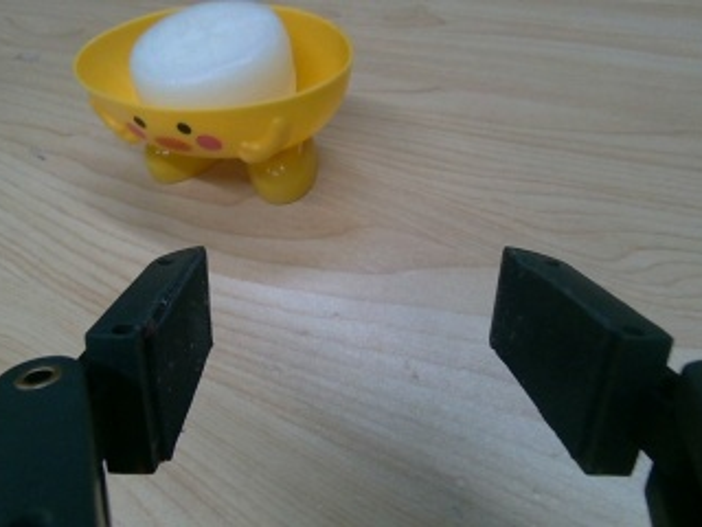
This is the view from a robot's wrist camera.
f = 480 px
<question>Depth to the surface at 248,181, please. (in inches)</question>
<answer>8.7 in</answer>
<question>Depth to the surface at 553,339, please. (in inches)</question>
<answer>3.4 in</answer>
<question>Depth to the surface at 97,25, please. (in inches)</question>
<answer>13.4 in</answer>
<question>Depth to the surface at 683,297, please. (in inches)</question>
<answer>6.6 in</answer>
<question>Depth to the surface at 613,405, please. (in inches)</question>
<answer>2.9 in</answer>
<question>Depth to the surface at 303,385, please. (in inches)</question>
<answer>6.4 in</answer>
